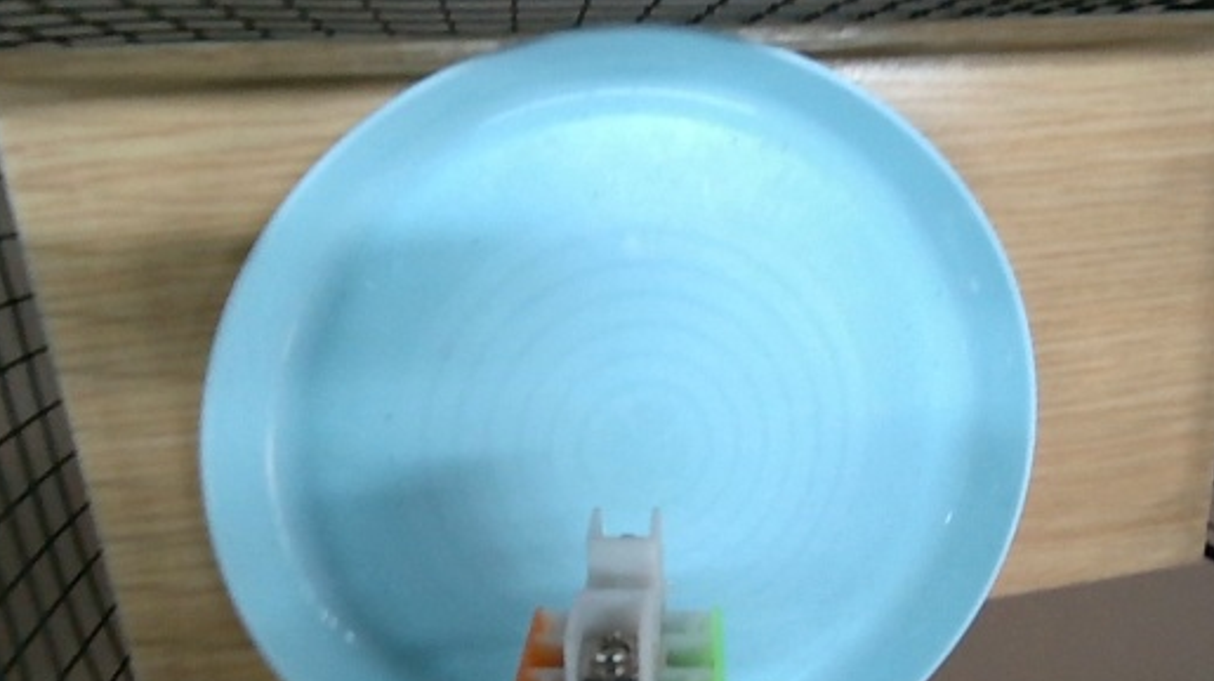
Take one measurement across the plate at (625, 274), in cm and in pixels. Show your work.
Actual span ~ 18.4 cm
Opposite edges: (204, 415), (1034, 393)
Span in pixels = sqrt((1034 - 204)**2 + (415 - 393)**2) = 830 px
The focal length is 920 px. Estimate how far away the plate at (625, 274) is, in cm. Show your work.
Distance = focal length * actual span / span in pixels = 920 * 18.4 / 830 = 20.4 cm
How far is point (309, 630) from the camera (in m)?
0.199
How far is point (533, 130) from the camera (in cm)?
19.0
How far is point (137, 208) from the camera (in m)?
0.183
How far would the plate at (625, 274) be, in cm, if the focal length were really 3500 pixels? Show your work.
Distance = focal length * actual span / span in pixels = 3500 * 18.4 / 830 = 77.6 cm
